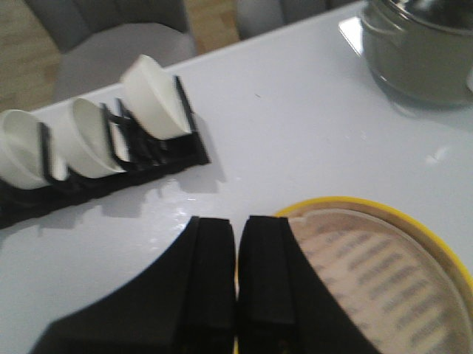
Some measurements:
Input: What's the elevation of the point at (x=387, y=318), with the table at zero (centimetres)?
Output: 5.1 cm
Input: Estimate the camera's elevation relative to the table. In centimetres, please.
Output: 46.8 cm
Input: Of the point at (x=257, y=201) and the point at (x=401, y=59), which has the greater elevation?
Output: the point at (x=401, y=59)
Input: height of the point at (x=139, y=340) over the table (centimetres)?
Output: 40.2 cm
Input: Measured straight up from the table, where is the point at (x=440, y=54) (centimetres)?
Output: 11.0 cm
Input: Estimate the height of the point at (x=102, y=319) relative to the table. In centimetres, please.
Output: 40.0 cm
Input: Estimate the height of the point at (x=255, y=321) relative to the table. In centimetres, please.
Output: 38.9 cm
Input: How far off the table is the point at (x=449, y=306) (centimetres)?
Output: 6.7 cm
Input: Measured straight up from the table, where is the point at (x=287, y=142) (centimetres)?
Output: 0.0 cm
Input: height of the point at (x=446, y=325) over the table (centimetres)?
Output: 6.3 cm
